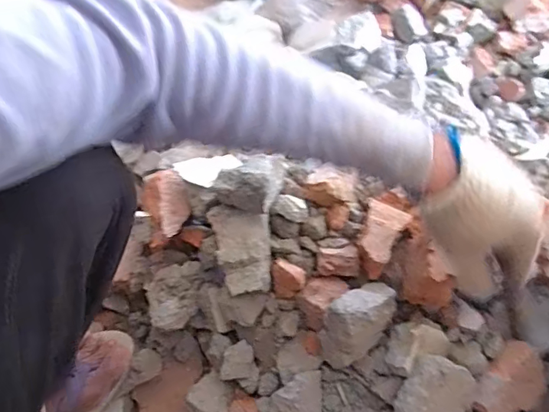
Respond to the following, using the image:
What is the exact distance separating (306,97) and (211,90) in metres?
0.059

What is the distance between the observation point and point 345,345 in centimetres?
44.2

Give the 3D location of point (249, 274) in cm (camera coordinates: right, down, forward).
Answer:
(-2.6, 7.2, 48.7)

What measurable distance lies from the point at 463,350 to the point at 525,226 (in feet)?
0.692

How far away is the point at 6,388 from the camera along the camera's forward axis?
317mm

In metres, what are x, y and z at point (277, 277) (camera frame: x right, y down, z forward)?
(0.003, 0.077, 0.501)

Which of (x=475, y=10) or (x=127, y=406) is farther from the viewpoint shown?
(x=475, y=10)

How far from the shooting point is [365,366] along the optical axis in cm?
49.0

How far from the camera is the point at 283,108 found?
0.288 metres

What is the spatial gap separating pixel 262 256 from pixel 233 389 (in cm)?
16.5

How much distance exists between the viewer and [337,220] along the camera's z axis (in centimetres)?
51.1

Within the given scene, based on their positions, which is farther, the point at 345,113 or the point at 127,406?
the point at 127,406

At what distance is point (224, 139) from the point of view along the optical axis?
0.302 meters

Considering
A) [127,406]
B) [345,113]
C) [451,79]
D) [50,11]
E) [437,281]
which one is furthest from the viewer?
[451,79]

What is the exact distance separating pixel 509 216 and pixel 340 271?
0.190 meters

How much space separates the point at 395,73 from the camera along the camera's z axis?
2.102 ft

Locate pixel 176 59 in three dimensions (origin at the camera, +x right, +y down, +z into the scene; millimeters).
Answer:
(-55, -82, 261)

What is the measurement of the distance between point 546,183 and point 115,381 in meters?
0.587

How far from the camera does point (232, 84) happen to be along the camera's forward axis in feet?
0.908

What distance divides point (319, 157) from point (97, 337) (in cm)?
42.8

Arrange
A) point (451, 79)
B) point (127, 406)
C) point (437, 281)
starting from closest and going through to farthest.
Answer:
point (437, 281), point (127, 406), point (451, 79)

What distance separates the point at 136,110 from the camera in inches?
10.28
